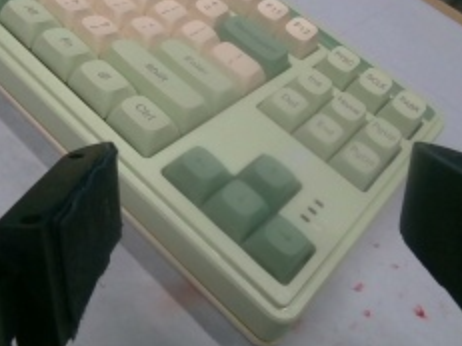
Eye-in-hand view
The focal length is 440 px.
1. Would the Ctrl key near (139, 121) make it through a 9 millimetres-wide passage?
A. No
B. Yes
A
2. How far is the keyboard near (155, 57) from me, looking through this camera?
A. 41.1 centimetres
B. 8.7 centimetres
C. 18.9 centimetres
C
